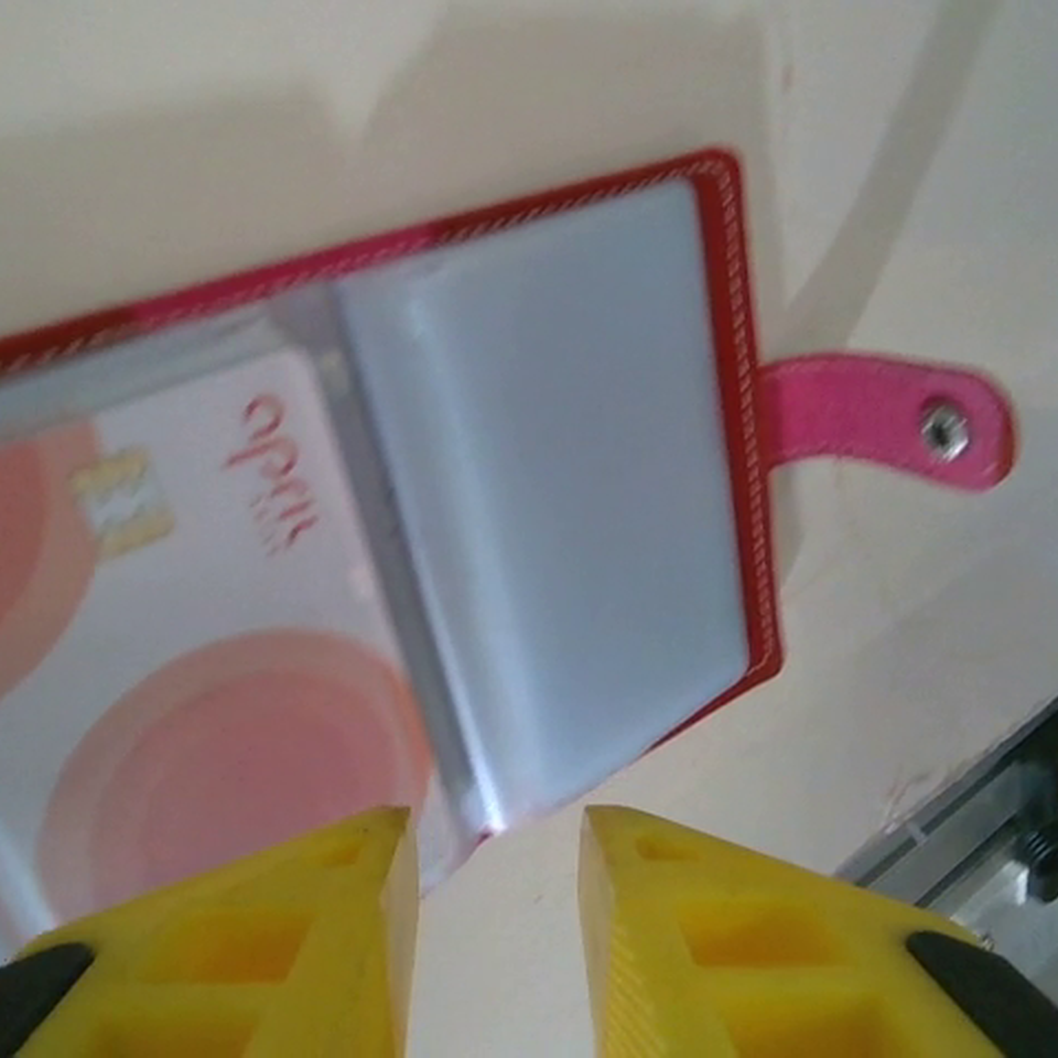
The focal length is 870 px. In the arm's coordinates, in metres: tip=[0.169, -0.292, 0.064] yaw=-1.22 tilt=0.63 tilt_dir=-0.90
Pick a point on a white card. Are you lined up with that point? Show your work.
White card: at (177, 640)
Spot straight below the gripper: (346, 718)
Gap right in the image ≈ -0.021 m
Gap up in the image ≈ 0.017 m
Image right, in the arm's axes = (cos(yaw), sin(yaw)) = (cos(-1.22), sin(-1.22)) = (0.344, -0.939)
Image up, in the arm's axes = (-sin(yaw), cos(yaw)) = (0.939, 0.344)
Move = gap right · image right + gap up · image up = -0.021 · (0.344, -0.939) + 0.017 · (0.939, 0.344) = (0.009, 0.026) m
Target = tip + move = (0.169, -0.292) + (0.009, 0.026) = (0.178, -0.266) m
Distance to move = √(0.009² + 0.026²) = 0.028 m
Lined up (within 0.02 m)? 0.028 ≥ 0.02, so no
